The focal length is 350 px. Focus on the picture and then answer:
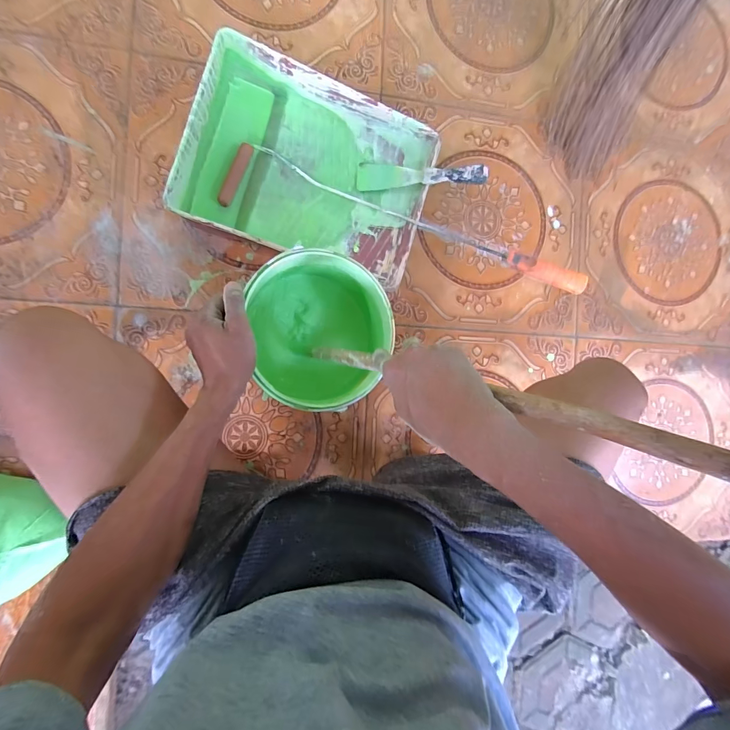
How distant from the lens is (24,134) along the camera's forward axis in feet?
1.755

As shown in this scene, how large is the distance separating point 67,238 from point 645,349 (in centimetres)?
104.0

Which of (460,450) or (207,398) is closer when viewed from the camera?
(460,450)

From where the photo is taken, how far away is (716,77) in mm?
746

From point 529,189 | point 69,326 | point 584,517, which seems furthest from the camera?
point 529,189

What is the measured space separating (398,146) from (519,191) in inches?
9.72

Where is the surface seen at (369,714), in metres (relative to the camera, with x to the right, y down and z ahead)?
(0.003, 0.211, 0.213)

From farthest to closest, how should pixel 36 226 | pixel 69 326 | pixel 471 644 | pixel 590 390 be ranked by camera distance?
pixel 36 226 > pixel 590 390 > pixel 69 326 > pixel 471 644

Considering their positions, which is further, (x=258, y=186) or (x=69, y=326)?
(x=258, y=186)

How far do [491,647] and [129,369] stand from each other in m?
0.458

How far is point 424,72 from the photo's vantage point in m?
0.637

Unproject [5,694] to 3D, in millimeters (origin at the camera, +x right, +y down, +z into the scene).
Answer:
(-203, 186, 199)

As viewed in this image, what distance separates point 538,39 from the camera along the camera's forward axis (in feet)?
2.209

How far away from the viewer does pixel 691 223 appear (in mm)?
730

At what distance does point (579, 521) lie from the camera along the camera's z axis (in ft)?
0.769

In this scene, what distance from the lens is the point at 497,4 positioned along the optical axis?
0.660 m

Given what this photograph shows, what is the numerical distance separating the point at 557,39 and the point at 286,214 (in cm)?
63.4

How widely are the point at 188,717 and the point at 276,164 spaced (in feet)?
2.105

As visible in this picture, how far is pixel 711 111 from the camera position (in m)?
0.745

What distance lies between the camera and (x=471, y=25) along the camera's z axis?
0.654 meters

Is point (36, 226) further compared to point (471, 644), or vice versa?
point (36, 226)

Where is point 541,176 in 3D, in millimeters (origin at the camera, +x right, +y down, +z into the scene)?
(337, -361, 674)

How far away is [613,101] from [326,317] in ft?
2.078
